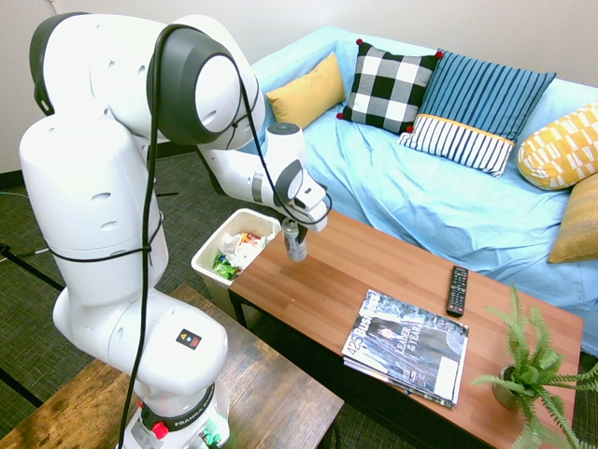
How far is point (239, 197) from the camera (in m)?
0.764
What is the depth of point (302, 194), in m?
0.832
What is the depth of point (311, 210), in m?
0.841
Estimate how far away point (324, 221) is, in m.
0.881
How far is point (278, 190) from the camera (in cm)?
71.4
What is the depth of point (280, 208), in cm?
93.5
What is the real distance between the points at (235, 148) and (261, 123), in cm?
5.4
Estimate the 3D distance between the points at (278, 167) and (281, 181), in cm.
2.7
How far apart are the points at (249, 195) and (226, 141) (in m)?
0.216
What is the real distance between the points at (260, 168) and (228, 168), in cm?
6.5
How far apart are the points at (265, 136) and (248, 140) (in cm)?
22.3
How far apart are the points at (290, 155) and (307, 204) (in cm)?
12.8
